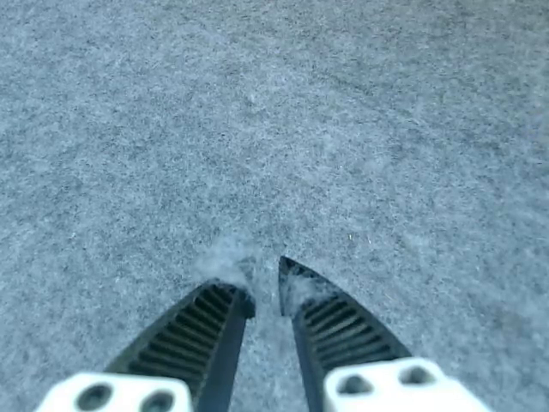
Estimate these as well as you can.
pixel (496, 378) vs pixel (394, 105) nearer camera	pixel (496, 378)
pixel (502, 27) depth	21.0 centimetres
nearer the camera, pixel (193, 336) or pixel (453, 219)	pixel (193, 336)
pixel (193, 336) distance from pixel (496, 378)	11.8 centimetres
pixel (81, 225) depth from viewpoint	19.1 centimetres
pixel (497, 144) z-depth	18.2 centimetres
